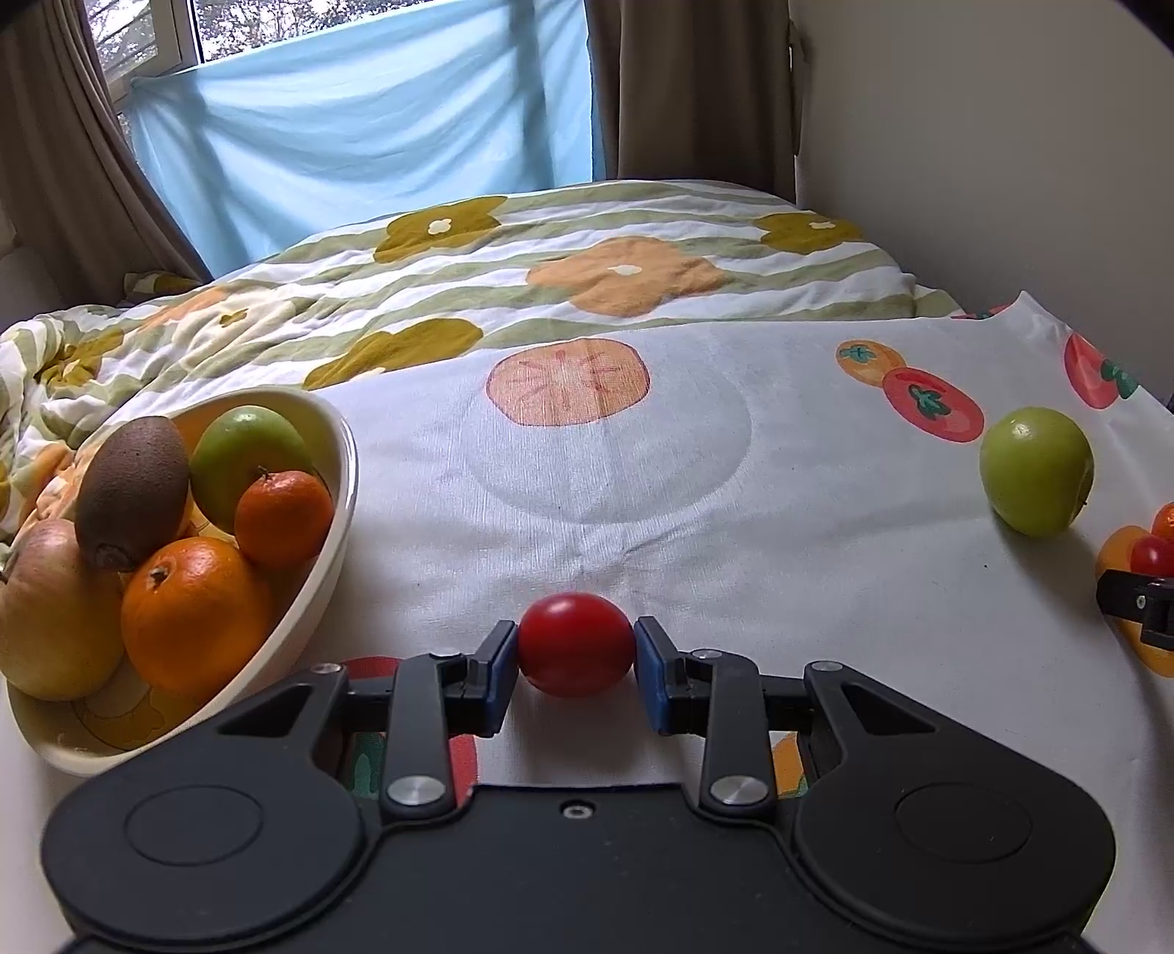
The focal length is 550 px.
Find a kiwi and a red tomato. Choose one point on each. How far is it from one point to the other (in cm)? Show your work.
Kiwi: at (133, 492), depth: about 14.3 cm
Red tomato: at (577, 644), depth: about 13.6 cm
Gap across the image: about 15.9 cm
Depth gap = 14.3 - 13.6 = 0.7 cm
Total distance = sqrt(gap across the image^2 + depth gap^2) = sqrt(15.9^2 + 0.7^2) = 15.9 cm
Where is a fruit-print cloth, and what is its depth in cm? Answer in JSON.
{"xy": [661, 470], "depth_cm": 22.1}
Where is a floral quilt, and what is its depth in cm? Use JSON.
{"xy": [514, 279], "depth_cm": 77.0}
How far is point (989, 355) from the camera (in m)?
0.269
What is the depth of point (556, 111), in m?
1.188
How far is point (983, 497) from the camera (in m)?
0.195
